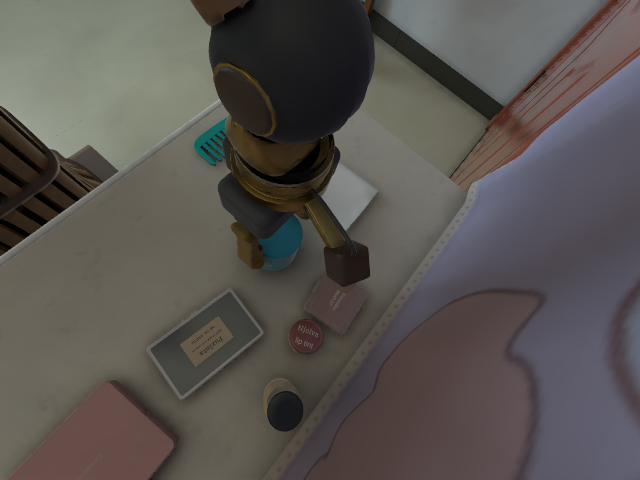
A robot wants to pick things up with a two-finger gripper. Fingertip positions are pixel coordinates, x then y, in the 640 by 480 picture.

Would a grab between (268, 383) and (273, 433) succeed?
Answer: Yes

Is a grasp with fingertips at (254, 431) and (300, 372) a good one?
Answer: Yes

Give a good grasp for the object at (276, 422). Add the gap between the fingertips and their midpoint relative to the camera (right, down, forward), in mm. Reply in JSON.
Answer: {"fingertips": [[262, 432], [299, 378]], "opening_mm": 50, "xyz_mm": [-32, 138, 272]}

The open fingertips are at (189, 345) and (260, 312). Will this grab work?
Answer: No

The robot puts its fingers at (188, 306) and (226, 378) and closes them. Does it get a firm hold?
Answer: Yes

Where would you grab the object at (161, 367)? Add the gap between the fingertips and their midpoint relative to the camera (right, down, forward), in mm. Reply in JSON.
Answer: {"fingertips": [[185, 307], [232, 375]], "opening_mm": 89, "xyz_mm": [-119, 108, 347]}

